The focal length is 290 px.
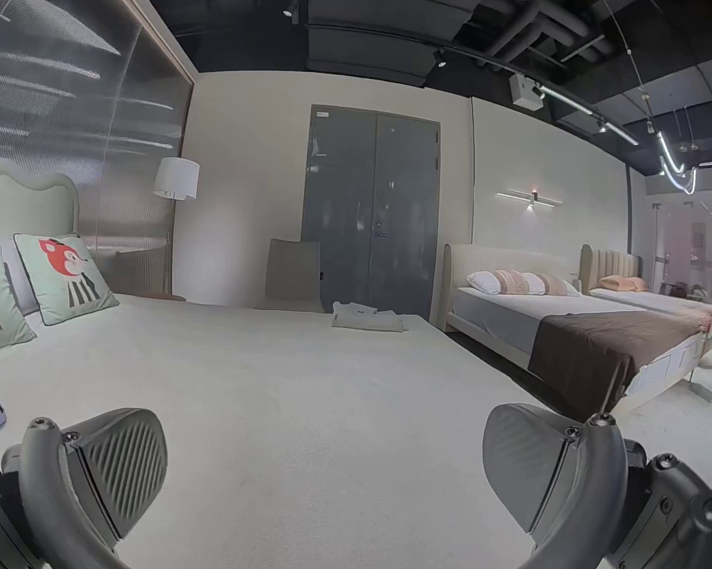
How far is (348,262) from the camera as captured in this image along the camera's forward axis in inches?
115.92

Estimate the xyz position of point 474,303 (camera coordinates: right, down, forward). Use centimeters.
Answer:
(108.1, 18.3, 251.4)

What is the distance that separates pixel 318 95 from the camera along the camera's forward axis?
2.647 metres

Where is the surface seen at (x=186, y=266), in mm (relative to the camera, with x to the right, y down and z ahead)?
(-1723, -172, 2596)

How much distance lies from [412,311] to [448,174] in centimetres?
159.1

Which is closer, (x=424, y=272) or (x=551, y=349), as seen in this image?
(x=551, y=349)

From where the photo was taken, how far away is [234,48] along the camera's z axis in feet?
7.801

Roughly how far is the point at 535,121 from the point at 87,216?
16.299ft

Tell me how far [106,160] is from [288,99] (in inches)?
77.04

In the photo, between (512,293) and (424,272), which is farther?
(424,272)

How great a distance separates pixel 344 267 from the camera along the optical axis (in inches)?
115.90

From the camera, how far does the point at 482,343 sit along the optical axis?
2.270 m

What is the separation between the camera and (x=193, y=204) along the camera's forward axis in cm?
255.5

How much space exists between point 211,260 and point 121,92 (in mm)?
1795

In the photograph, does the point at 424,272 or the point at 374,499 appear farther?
the point at 424,272

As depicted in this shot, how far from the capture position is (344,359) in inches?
31.88

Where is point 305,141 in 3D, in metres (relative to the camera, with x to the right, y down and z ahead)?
(-0.503, -1.468, 2.701)

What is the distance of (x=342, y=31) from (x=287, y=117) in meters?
1.069

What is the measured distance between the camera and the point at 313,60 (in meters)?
2.431

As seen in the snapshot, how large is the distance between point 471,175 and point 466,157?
222mm

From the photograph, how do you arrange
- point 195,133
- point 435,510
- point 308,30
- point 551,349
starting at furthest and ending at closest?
1. point 195,133
2. point 308,30
3. point 551,349
4. point 435,510

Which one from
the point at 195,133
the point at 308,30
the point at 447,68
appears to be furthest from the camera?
the point at 447,68

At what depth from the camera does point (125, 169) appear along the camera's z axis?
1629 mm
